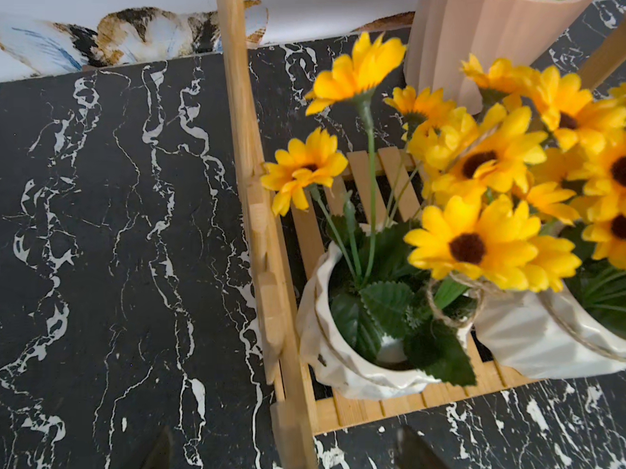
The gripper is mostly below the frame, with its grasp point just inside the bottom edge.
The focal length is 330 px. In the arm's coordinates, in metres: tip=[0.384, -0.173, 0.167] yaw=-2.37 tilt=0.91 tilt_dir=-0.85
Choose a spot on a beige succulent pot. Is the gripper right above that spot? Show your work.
Beige succulent pot: pixel (475, 18)
Where the gripper would land: (270, 431)
Offset right in the picture ≈ 0.155 m
Offset up in the picture ≈ 0.277 m
Picture right, in the arm's axes = (cos(yaw), sin(yaw)) = (cos(-2.37), sin(-2.37)) = (-0.717, -0.697)
Picture up, in the arm's axes = (-sin(yaw), cos(yaw)) = (0.697, -0.717)
Move = offset right × picture right + offset up × picture up = 0.155 × (-0.717, -0.697) + 0.277 × (0.697, -0.717) = (0.082, -0.307) m
Target = tip + move = (0.384, -0.173) + (0.082, -0.307) = (0.466, -0.480) m
Distance to move = √(0.082² + (-0.307)²) = 0.318 m
Lined up (within 0.02 m)? 0.318 ≥ 0.02, so no
